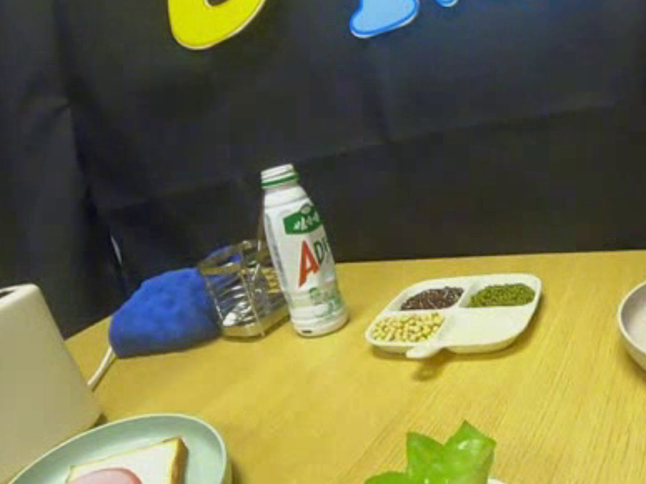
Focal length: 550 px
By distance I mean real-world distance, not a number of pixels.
Input: How far would I have to move to get from the spot at column 645, row 107 to the spot at column 10, row 444 in a straight line? Tell me briefly.
Output: Estimated: 76.2 cm.
Input: Range to the spot at column 601, row 310? Answer in a sentence.
Output: It's 44.9 cm away.
Input: From where the camera is, is the spot at column 270, row 113 the more distant one compared to the spot at column 215, row 210? Return a boolean.
Output: false
Input: Of the spot at column 535, row 413 and the spot at column 10, row 444, which lies nearer to the camera? Answer in a sentence.
Output: The closer one is the spot at column 535, row 413.
Input: Determine whether the spot at column 645, row 107 is positioned at a distance of less than 20 cm from the camera. Return a boolean.
Output: false
Input: What depth does the camera see the spot at column 588, row 193 at? Answer in a sentence.
Output: I'd estimate 61.4 cm.
